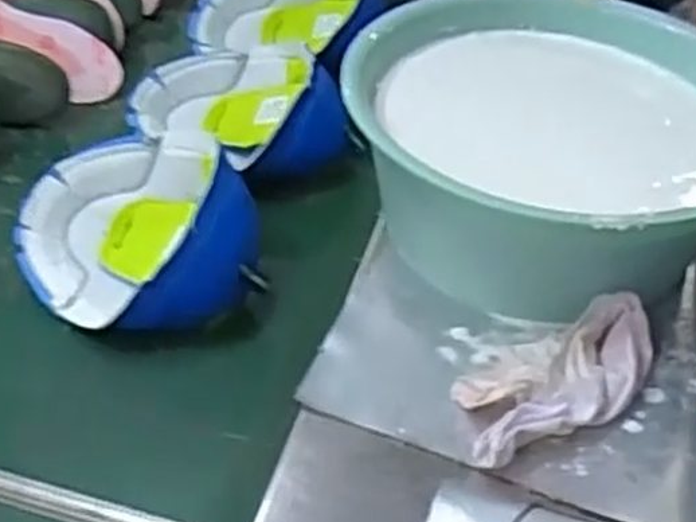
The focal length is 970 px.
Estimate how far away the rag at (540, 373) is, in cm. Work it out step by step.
Endpoints: (472, 448), (651, 344)
Real size ~ 13.4 cm
Size in the image = sqrt((651 - 472)**2 + (448 - 344)**2) = 207 px
Distance = focal length * real size / size in the image = 970 * 13.4 / 207 = 62.8 cm
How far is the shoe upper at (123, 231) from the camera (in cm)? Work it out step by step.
Endpoints: (13, 231), (259, 231)
Real size ~ 17.9 cm
Size in the image = 259 - 13 = 246 px
Distance = focal length * real size / size in the image = 970 * 17.9 / 246 = 70.6 cm
